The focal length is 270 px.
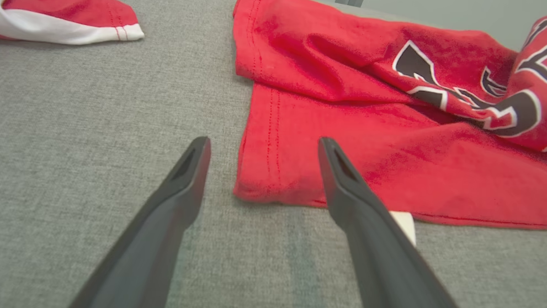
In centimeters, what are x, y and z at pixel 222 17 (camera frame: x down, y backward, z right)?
(-11.6, -21.8, -4.2)

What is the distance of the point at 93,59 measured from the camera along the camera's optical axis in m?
0.156

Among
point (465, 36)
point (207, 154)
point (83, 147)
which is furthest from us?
point (465, 36)

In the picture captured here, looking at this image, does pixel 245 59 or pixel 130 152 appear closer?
pixel 130 152

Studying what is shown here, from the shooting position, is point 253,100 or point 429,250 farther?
point 253,100

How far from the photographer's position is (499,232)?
5.62 inches

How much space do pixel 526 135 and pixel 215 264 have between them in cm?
18.5

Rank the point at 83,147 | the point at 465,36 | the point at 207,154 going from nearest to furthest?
the point at 207,154, the point at 83,147, the point at 465,36

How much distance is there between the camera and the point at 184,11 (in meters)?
0.212

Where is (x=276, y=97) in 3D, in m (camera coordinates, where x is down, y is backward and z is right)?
(-0.035, -0.162, 0.002)

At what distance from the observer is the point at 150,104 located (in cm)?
14.4

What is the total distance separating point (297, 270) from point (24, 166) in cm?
12.7

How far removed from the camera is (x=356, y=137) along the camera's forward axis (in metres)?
0.153

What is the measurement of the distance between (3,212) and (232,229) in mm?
93

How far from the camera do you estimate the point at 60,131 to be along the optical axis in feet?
0.406

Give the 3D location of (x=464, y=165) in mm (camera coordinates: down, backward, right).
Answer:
(6, -153, 105)

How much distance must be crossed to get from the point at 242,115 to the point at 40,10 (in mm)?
141

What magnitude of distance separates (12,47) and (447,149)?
10.55 inches

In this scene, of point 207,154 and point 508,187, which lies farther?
point 508,187

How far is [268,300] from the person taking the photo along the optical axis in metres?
0.105

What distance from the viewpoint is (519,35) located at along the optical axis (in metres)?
0.683

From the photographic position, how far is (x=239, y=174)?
126mm

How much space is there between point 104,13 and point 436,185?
23.0 cm
